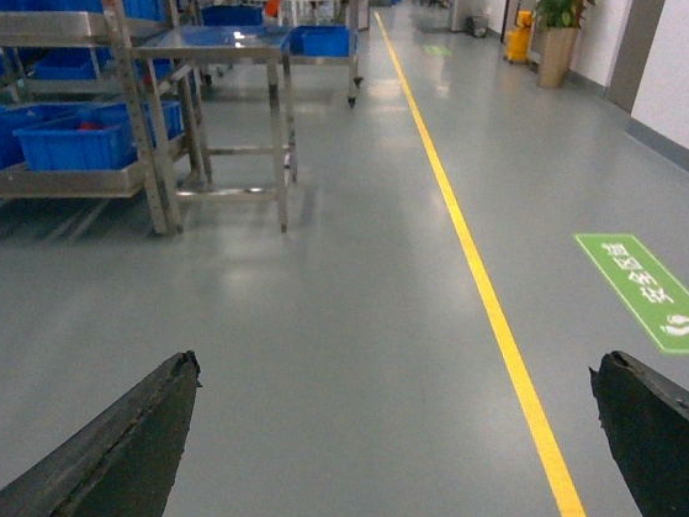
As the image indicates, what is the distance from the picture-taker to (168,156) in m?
2.07

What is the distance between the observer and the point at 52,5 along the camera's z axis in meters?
2.05

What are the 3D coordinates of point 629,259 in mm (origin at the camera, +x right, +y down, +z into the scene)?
(1165, 5, 2013)

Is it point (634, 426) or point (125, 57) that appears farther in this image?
point (125, 57)

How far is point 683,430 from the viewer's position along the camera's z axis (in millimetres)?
78

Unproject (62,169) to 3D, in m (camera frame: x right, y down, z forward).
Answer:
(-1.089, -0.344, 1.910)

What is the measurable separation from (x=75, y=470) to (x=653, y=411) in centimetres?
9.0

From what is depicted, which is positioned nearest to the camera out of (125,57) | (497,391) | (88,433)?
(88,433)

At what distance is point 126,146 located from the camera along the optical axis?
2.01 meters

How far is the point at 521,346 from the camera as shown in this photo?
1575 mm

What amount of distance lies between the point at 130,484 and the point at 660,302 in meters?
2.05

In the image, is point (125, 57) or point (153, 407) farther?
point (125, 57)

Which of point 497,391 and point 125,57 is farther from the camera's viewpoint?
point 125,57

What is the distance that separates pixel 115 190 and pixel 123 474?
2.07 m

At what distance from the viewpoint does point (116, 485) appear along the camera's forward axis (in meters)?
0.07

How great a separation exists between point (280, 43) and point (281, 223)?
75.0cm

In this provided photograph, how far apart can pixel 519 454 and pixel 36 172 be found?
1928 millimetres

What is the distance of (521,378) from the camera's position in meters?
1.45

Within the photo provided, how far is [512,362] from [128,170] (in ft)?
5.10

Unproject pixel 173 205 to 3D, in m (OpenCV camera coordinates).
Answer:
(-0.748, -0.232, 2.167)

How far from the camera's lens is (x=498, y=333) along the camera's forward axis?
1.62 metres

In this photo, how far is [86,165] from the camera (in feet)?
6.25

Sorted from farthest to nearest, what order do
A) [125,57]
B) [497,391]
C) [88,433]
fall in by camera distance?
[125,57] > [497,391] > [88,433]
